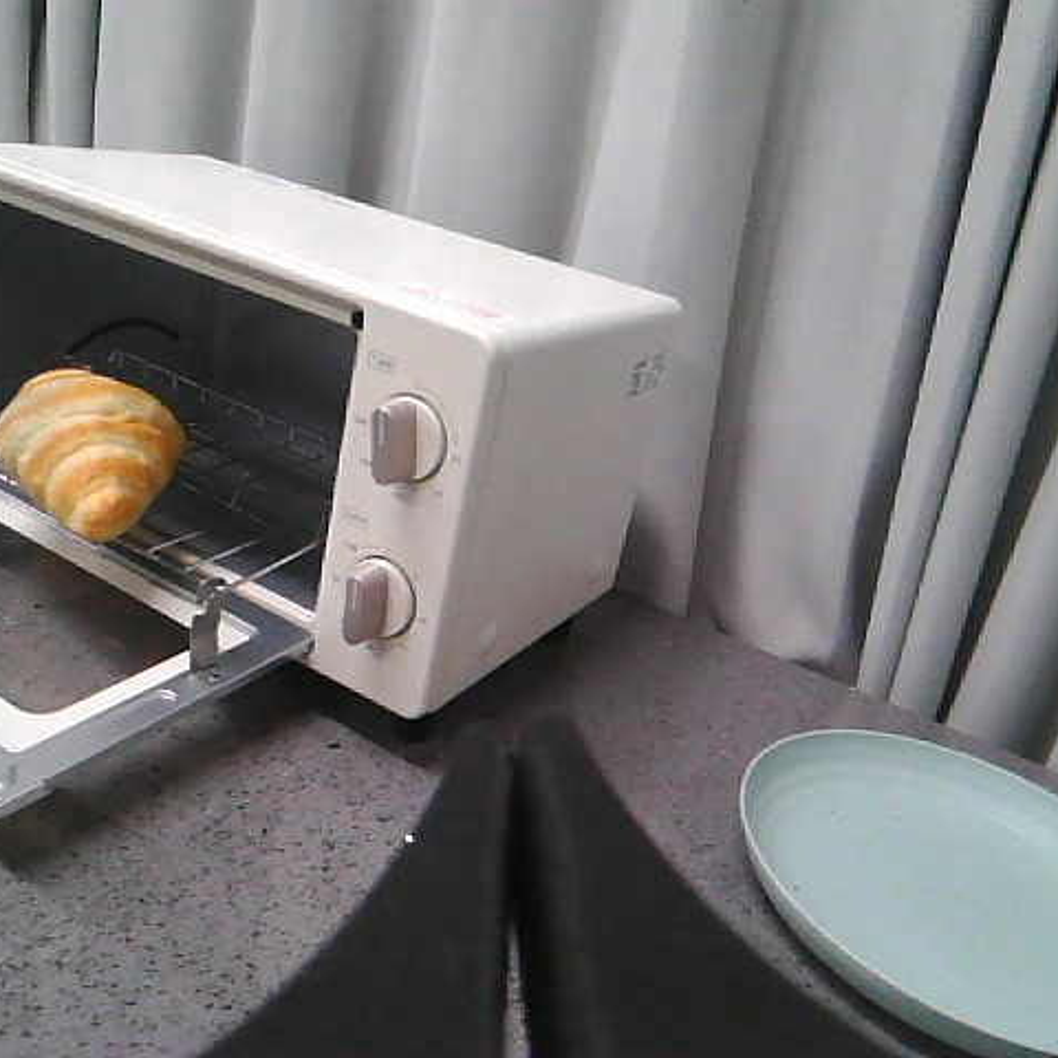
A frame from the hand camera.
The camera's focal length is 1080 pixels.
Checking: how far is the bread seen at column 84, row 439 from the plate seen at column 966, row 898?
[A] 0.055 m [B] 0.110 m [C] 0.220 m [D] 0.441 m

[D] 0.441 m

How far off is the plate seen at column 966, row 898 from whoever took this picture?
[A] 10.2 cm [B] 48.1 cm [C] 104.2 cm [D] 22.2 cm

[B] 48.1 cm

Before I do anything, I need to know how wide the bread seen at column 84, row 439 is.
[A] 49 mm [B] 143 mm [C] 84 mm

[C] 84 mm

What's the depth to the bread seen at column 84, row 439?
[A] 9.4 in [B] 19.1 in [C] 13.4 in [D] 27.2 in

[B] 19.1 in

